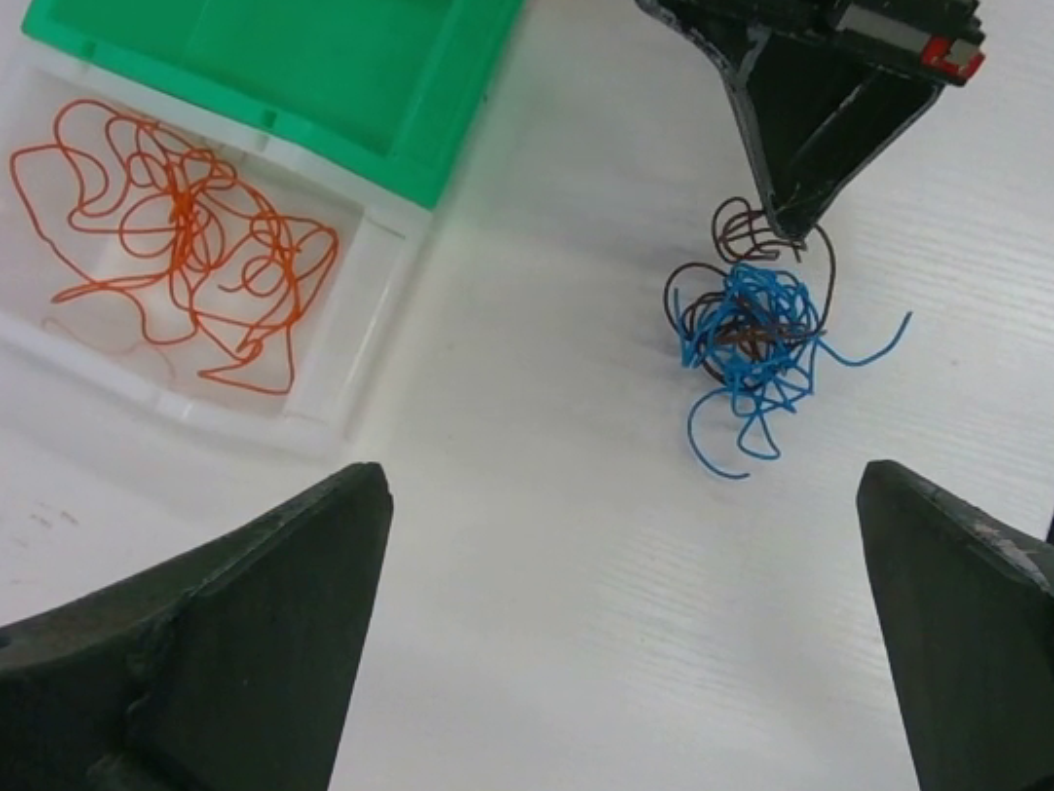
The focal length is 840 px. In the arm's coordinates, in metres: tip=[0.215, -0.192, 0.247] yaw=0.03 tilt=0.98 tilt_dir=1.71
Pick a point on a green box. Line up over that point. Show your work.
Green box: at (312, 16)
Where the gripper would land: (715, 459)
Offset right in the picture ~ -0.197 m
Offset up in the picture ~ 0.224 m
Picture right, in the arm's axes = (cos(yaw), sin(yaw)) = (cos(0.03), sin(0.03)) = (1.000, 0.030)
Picture up, in the arm's axes = (-sin(yaw), cos(yaw)) = (-0.030, 1.000)
Move = offset right * picture right + offset up * picture up = -0.197 * (1.000, 0.030) + 0.224 * (-0.030, 1.000) = (-0.204, 0.218) m
Goal = tip + move = (0.215, -0.192) + (-0.204, 0.218) = (0.011, 0.026) m
Distance to move = sqrt((-0.204)**2 + 0.218**2) = 0.299 m
Already lined up (within 0.02 m)? 0.299 >= 0.02, so no
